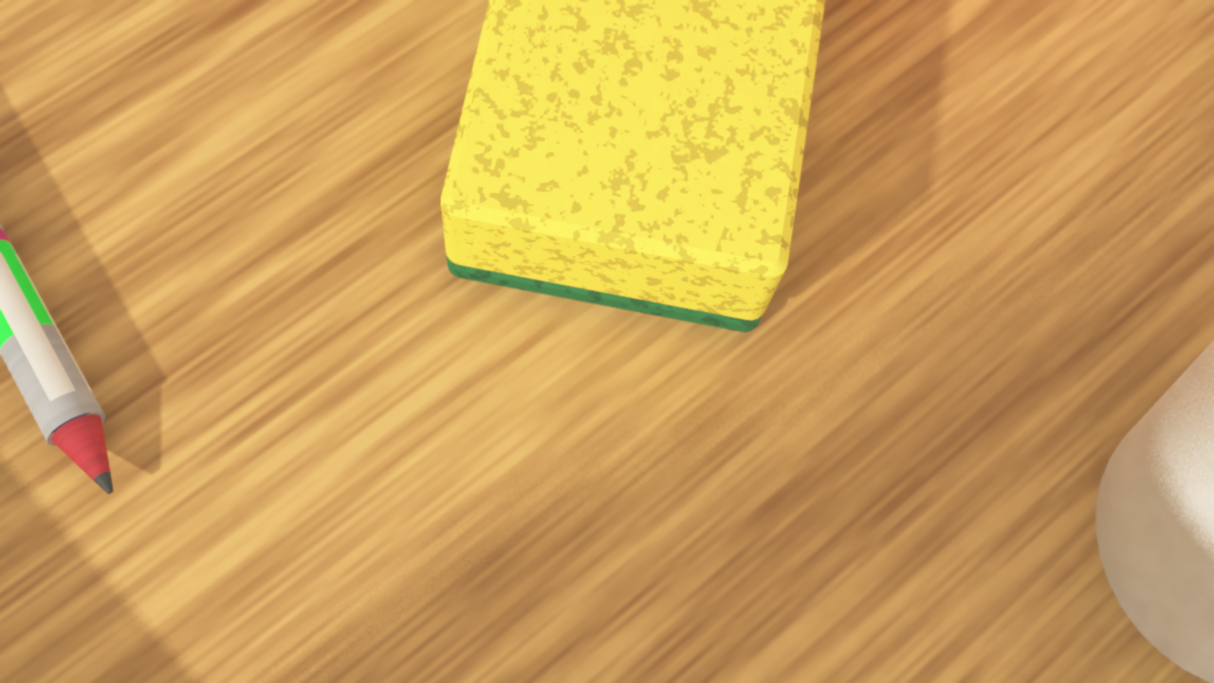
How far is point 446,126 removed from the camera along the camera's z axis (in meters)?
0.28

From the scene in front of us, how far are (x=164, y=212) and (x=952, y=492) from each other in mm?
166

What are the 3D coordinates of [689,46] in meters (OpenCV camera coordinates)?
(0.016, -0.056, 0.256)

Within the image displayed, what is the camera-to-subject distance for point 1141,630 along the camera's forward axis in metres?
0.26

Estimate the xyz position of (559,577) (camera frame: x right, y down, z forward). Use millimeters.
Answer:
(-9, 44, 252)

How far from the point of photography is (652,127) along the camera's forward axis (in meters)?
0.25

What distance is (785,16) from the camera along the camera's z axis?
0.26 meters

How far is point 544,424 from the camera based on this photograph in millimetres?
262

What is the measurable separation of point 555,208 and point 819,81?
8.1 cm

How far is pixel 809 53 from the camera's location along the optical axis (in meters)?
0.26

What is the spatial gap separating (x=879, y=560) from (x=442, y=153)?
12.0 cm

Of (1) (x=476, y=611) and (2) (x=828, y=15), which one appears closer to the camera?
(1) (x=476, y=611)

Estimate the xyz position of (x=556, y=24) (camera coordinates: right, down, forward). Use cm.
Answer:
(-1.0, -6.0, 25.6)

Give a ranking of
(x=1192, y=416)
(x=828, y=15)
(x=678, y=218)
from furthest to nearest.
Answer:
(x=828, y=15)
(x=678, y=218)
(x=1192, y=416)

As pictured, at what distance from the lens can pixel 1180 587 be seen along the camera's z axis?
228 mm

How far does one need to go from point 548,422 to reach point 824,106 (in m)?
0.09

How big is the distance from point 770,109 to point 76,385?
13.8 cm

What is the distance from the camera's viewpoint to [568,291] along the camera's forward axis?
0.27m

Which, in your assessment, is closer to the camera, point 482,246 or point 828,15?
point 482,246

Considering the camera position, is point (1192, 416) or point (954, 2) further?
point (954, 2)

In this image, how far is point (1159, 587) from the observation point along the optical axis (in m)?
0.24

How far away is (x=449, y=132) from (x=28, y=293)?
0.288 feet

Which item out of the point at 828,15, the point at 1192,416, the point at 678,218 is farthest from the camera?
the point at 828,15
